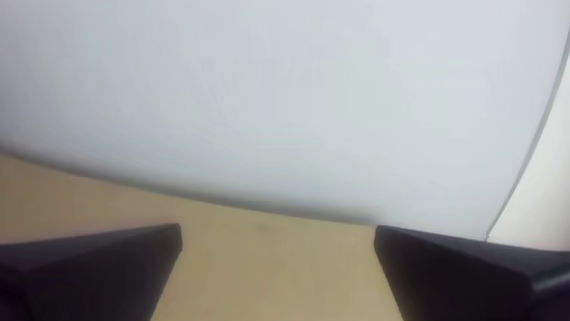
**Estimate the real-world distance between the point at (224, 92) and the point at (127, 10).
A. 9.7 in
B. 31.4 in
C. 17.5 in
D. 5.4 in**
A

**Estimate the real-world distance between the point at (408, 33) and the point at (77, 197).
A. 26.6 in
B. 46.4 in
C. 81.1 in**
A

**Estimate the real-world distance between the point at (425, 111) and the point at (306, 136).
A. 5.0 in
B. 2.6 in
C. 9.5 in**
C

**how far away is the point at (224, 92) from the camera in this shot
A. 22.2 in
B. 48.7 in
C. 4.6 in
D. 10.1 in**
A

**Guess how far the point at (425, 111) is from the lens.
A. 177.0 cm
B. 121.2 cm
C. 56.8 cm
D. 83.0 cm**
C

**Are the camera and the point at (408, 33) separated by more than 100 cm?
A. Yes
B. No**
B

